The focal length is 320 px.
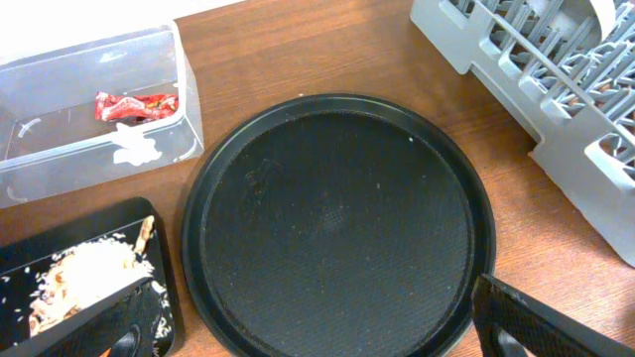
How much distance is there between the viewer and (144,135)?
0.371 m

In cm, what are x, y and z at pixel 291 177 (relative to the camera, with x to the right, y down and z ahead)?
(-3.5, -0.3, 42.3)

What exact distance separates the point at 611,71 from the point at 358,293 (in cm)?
47.0

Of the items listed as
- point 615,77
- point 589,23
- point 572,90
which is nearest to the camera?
point 572,90

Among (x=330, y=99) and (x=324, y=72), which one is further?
(x=324, y=72)

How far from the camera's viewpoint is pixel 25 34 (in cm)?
54.4

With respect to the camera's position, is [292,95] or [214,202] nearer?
[214,202]

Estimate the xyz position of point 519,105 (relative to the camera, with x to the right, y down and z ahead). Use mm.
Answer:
(258, -94, 409)

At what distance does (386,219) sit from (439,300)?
10.5 cm

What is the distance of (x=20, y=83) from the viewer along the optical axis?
46.6cm

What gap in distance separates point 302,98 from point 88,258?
0.339 meters

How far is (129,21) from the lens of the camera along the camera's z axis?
580 mm

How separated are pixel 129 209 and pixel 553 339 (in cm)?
43.2

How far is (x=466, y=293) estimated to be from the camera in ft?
1.126

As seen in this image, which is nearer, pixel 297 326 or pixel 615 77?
pixel 297 326

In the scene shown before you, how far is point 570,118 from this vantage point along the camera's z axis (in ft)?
1.180

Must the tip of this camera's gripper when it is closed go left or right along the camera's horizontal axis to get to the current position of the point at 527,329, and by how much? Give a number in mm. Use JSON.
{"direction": "right", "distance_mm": 48}

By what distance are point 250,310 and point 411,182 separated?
24.4cm

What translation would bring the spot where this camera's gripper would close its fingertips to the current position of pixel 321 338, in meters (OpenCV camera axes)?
(0.005, 0.133, 0.241)

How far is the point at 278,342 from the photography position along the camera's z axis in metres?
0.337

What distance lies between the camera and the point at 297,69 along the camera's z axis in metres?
0.517

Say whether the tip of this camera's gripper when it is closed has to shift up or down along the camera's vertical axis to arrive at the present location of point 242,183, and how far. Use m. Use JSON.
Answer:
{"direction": "up", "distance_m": 0.028}

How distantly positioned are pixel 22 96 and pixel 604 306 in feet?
2.640

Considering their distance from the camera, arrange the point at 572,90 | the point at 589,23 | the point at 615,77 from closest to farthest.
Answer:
the point at 572,90, the point at 589,23, the point at 615,77

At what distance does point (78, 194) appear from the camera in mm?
435

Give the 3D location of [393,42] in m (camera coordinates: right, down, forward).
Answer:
(0.124, -0.227, 0.531)

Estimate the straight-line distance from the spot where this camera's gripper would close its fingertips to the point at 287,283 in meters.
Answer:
0.283
